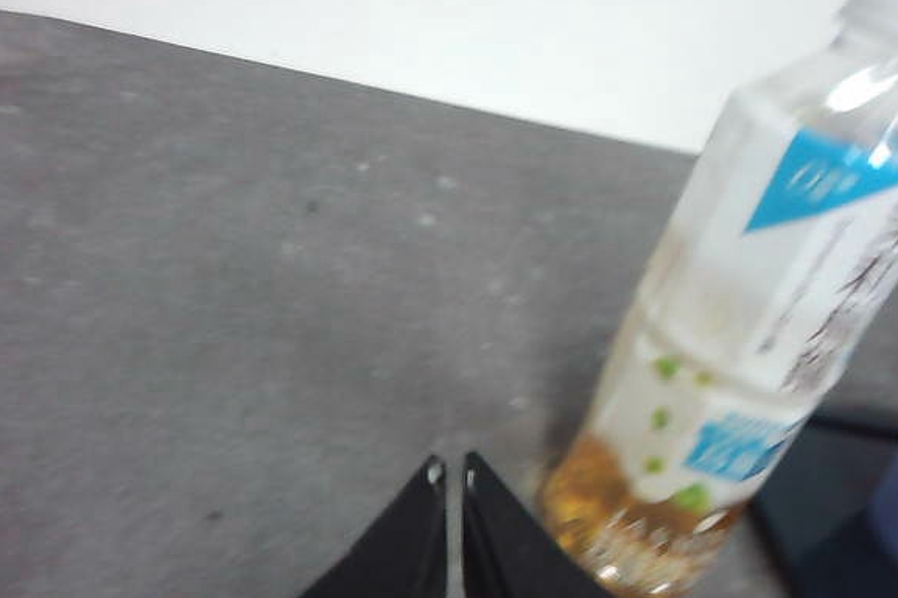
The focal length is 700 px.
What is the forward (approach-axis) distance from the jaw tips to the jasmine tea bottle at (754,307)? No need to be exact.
roughly 7cm
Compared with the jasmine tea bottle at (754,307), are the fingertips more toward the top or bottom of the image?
bottom
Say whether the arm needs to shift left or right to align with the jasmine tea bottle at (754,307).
right
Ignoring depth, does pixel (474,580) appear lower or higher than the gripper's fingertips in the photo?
lower
